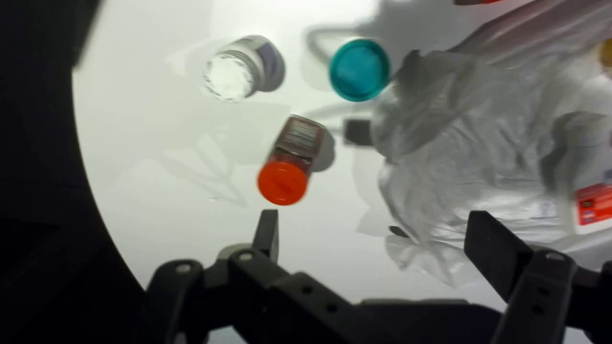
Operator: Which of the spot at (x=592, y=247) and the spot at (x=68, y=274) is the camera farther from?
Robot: the spot at (x=68, y=274)
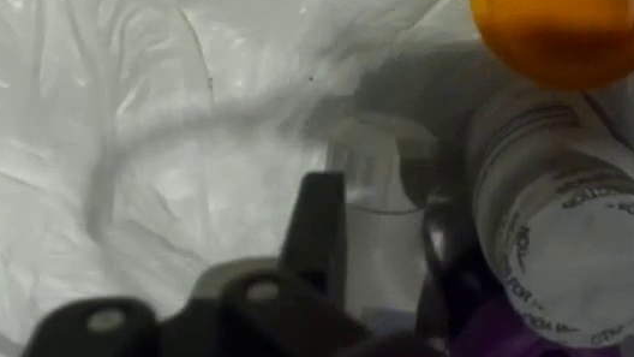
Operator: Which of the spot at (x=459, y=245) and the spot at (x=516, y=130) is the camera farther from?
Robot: the spot at (x=459, y=245)
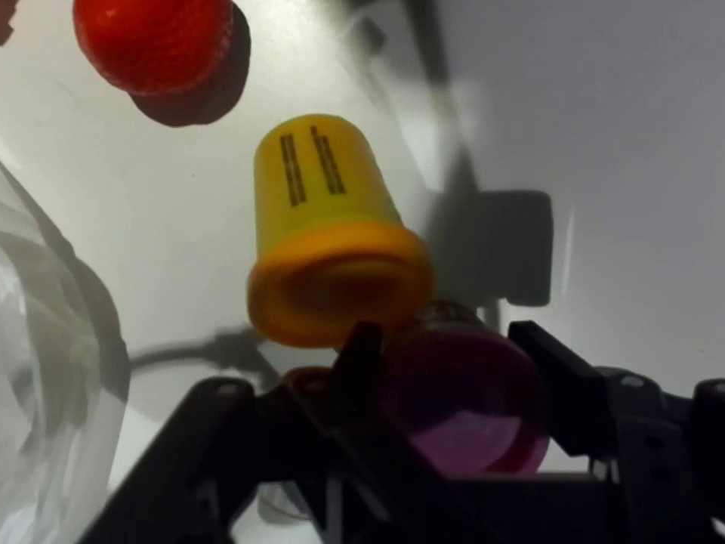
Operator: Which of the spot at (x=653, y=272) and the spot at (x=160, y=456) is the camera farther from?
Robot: the spot at (x=653, y=272)
